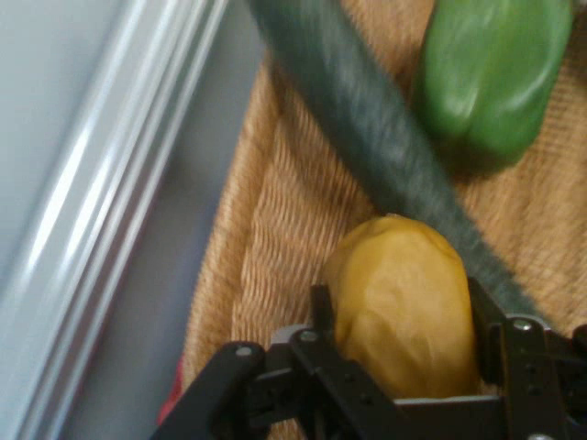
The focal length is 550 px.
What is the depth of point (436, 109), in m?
0.24
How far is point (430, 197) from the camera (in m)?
0.23
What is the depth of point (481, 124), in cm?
23.8
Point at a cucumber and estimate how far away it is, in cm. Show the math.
Position in the image: (358, 105)
Endpoints: (358, 180), (425, 136)
Span in pixels = √((425 − 358)² + (180 − 136)²) = 80 px
Actual span ≈ 3.4 cm
Depth = focal length × actual span ÷ span in pixels = 550 × 3.4 ÷ 80 = 23.4 cm
